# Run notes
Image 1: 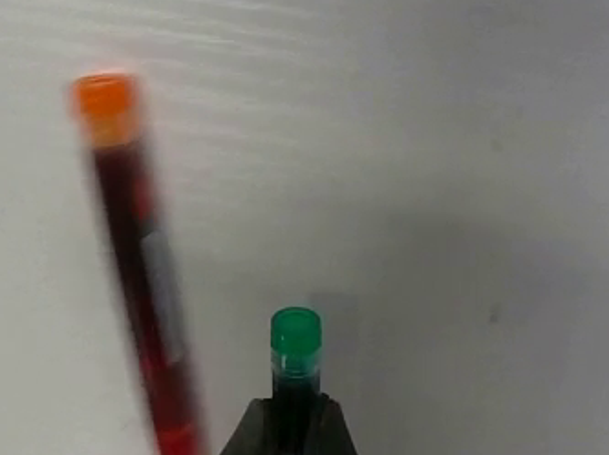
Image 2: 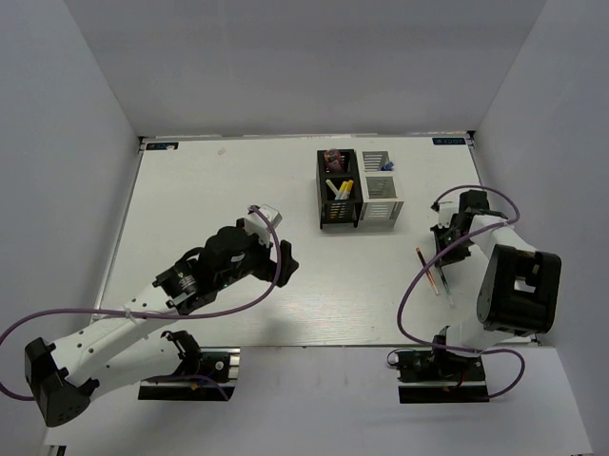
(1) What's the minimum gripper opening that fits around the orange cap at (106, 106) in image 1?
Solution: 1.1 centimeters
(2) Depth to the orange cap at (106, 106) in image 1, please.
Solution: 12.9 centimeters
